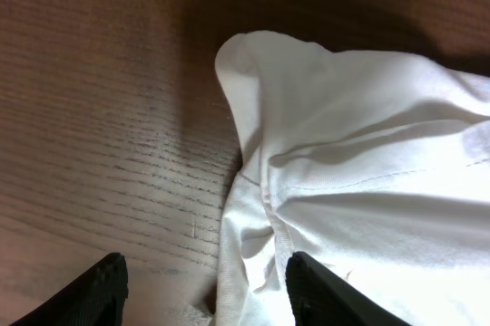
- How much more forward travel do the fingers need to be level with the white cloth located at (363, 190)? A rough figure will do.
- 44 mm
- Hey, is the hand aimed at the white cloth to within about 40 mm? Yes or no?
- No
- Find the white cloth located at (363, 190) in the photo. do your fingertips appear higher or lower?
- Lower
